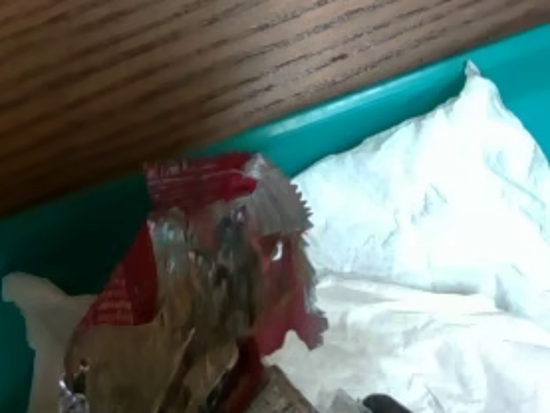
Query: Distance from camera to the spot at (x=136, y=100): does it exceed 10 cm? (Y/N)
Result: Y
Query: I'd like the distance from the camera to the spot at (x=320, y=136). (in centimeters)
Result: It's roughly 13.3 cm from the lens.
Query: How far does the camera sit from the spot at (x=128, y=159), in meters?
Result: It's roughly 0.143 m from the lens.
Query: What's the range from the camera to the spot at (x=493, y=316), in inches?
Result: Its depth is about 5.6 in.
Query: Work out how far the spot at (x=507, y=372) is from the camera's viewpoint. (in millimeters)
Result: I'd estimate 140 mm.
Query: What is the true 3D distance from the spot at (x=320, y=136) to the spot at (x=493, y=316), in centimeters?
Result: roughly 5.1 cm
